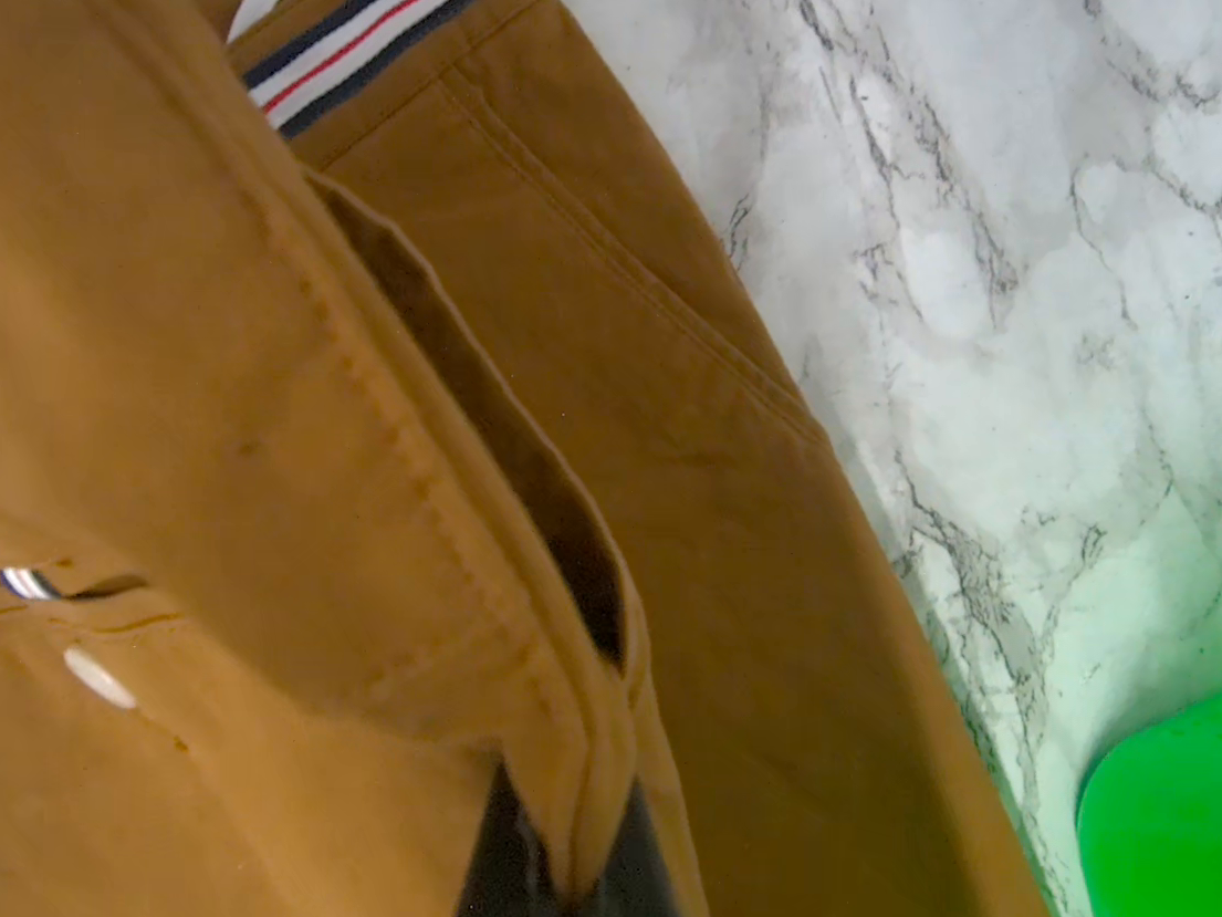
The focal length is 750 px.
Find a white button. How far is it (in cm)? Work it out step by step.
Pixel: (85, 665)
Endpoints: (66, 650), (131, 708)
Size in the image = √((131 - 66)² + (708 - 650)²) = 87 px
Physical size ≈ 2.0 cm
Depth = focal length × physical size / size in the image = 750 × 2.0 / 87 = 17.2 cm
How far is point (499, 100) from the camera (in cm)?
20.7
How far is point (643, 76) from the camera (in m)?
0.221
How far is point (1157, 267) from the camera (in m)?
0.258
